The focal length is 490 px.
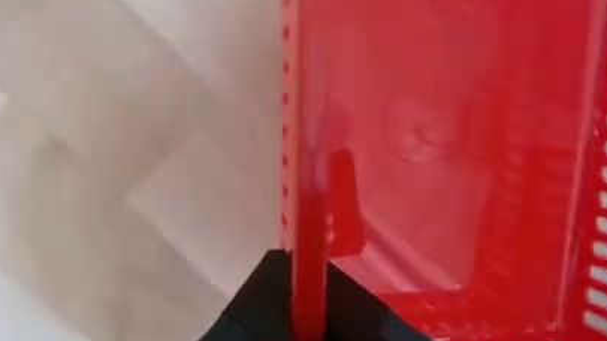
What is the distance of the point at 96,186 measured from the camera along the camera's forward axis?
0.508 feet

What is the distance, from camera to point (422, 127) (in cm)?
17.2

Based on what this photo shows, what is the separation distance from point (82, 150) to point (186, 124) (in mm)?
36

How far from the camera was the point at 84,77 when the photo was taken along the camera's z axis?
0.15 m

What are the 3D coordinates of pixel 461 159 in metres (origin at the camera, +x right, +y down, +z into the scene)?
(0.054, -0.004, 0.177)

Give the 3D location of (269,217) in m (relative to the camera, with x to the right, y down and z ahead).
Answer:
(-0.012, 0.017, 0.169)

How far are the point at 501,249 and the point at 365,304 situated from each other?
0.13 m

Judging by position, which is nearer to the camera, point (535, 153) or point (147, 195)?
point (147, 195)

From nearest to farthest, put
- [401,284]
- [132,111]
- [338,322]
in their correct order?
[338,322], [132,111], [401,284]

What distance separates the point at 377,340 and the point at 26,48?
141 mm

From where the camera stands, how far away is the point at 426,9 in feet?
0.54

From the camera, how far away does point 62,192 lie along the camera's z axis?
0.502 ft

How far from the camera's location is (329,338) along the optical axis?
70mm

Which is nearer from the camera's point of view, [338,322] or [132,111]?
[338,322]

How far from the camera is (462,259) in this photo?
0.18 metres

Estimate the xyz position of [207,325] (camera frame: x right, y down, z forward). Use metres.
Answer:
(-0.035, 0.057, 0.170)

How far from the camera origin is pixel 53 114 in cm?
14.9

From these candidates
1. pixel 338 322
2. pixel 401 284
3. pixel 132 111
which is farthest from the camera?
pixel 401 284

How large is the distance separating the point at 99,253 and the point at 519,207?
152 millimetres

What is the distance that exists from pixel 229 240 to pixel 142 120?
0.05 meters

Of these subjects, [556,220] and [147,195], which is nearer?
[147,195]

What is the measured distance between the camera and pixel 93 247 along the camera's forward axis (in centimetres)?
15.8

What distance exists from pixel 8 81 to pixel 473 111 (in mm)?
156
